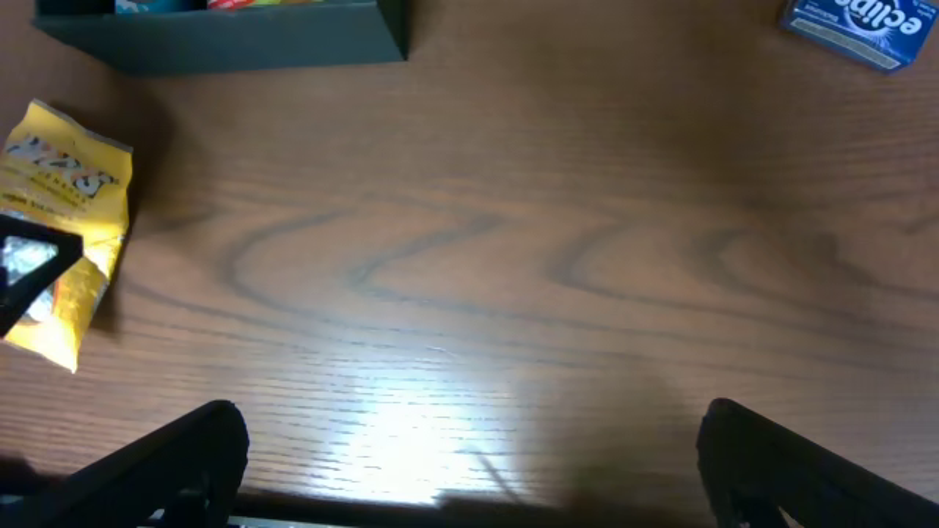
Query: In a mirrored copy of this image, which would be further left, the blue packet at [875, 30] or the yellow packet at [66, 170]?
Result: the blue packet
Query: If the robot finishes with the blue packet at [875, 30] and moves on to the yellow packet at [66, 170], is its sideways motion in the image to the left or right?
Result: left
